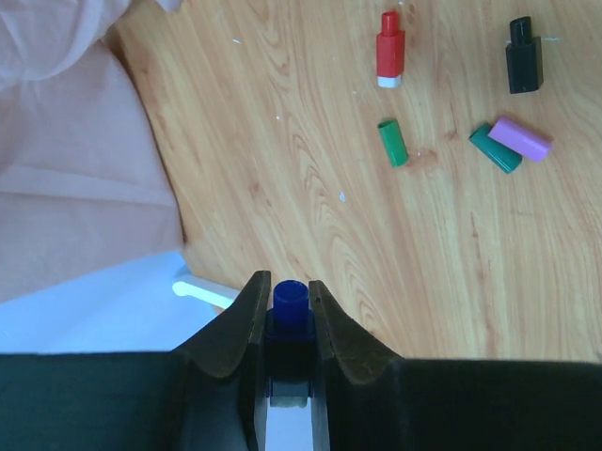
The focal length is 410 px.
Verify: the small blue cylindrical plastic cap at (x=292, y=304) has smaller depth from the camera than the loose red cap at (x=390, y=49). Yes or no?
Yes
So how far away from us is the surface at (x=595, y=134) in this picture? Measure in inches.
8.1 inches
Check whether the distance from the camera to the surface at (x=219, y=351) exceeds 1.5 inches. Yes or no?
Yes
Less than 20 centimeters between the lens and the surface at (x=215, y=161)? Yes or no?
No
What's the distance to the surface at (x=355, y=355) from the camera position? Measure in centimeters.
7.5 centimeters
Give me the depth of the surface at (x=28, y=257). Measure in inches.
16.8 inches
